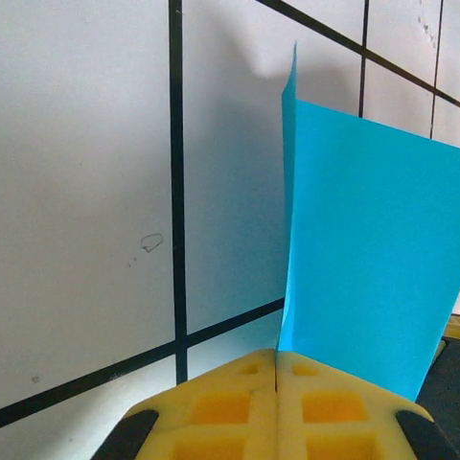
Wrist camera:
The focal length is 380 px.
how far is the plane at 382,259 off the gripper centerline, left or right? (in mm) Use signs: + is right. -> 32
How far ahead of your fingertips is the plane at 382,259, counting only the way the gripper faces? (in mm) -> 24
